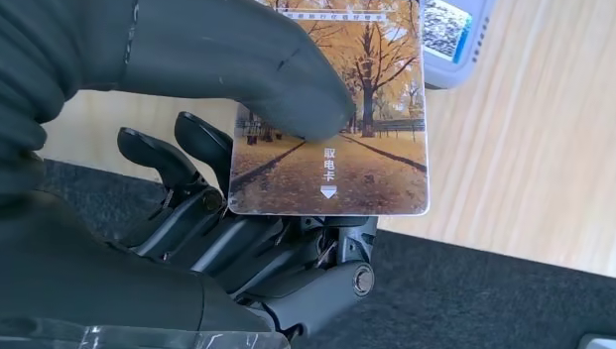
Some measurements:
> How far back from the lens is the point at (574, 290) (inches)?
38.6
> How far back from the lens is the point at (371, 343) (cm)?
94.7
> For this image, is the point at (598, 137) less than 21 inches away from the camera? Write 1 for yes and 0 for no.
1
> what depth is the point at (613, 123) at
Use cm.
22.7
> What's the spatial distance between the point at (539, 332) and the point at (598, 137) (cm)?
95.3
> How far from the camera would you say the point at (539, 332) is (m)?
0.990
